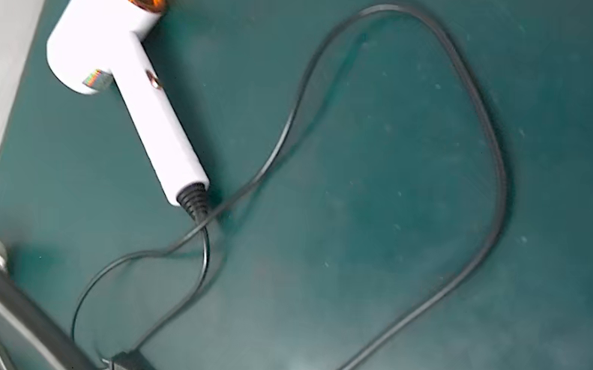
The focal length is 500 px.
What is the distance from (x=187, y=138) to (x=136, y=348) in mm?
171

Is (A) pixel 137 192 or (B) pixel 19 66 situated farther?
(B) pixel 19 66

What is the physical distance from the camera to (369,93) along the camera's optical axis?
335mm

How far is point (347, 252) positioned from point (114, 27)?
0.275m

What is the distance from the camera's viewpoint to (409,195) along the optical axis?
1.014 ft

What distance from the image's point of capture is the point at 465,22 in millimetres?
311

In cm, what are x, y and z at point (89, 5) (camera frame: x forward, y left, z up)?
(42.3, 18.5, 15.3)

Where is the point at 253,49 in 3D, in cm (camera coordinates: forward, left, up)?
(39.6, 3.5, 9.8)

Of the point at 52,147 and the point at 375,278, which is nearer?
the point at 375,278

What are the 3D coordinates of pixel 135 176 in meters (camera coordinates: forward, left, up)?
(0.454, 0.150, 0.008)

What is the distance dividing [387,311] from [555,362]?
0.242 ft

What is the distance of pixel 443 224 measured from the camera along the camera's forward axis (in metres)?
0.296

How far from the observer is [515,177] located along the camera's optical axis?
0.931 feet

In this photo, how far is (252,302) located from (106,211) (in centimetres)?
19.9

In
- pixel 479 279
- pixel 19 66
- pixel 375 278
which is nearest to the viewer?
pixel 479 279

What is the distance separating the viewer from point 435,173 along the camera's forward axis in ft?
0.997

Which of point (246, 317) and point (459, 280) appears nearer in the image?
point (459, 280)

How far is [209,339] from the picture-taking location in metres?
0.368

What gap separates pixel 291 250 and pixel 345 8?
15.4 cm

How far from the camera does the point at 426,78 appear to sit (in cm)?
31.6

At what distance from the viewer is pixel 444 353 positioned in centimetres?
28.5

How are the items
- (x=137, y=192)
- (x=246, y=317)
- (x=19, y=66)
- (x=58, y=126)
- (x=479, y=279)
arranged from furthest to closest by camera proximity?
(x=19, y=66)
(x=58, y=126)
(x=137, y=192)
(x=246, y=317)
(x=479, y=279)

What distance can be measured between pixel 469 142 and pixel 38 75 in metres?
0.546
